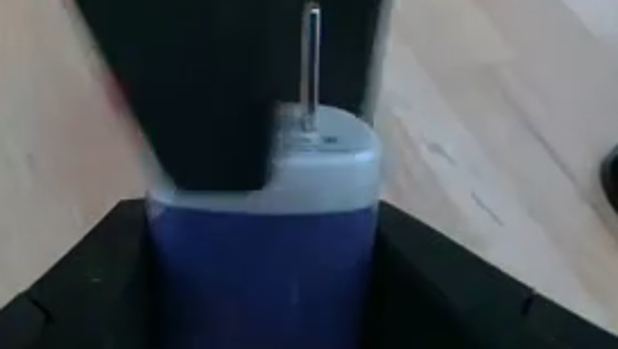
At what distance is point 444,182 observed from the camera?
0.249 meters

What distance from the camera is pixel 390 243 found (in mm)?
94

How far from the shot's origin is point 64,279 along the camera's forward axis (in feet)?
0.251

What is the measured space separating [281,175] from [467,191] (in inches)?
6.88

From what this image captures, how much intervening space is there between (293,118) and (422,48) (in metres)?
0.204

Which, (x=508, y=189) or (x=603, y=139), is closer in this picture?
(x=508, y=189)

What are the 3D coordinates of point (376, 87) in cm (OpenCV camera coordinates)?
(2.3, -3.1, 26.6)

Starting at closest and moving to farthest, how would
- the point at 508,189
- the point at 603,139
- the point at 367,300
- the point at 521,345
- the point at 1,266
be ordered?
1. the point at 521,345
2. the point at 367,300
3. the point at 1,266
4. the point at 508,189
5. the point at 603,139

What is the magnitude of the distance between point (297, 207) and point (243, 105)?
18 millimetres

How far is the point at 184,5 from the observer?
0.222ft

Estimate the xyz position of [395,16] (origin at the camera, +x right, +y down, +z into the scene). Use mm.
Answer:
(33, -62, 294)

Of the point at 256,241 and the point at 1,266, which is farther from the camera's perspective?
the point at 1,266

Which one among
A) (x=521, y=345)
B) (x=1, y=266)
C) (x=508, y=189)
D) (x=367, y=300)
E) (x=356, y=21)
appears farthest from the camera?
(x=508, y=189)

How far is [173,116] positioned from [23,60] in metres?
0.170

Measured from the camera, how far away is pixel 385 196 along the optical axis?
23.8 centimetres

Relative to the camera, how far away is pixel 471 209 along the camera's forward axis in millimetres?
247

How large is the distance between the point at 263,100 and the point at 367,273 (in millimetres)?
33

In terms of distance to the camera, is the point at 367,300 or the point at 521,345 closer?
the point at 521,345

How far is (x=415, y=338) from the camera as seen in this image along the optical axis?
0.087 metres

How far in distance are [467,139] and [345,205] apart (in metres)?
0.186

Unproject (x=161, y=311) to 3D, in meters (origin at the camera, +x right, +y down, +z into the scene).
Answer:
(-0.018, 0.017, 0.090)

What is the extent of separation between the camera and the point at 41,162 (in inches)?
7.97

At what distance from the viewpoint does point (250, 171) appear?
76 millimetres
